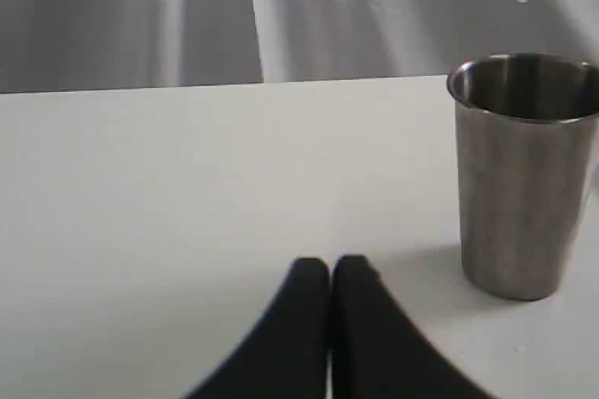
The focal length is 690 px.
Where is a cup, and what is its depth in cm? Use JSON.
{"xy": [531, 173], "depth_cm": 32.9}
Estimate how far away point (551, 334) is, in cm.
35.5
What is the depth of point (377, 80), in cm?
63.4
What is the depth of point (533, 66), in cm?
36.9
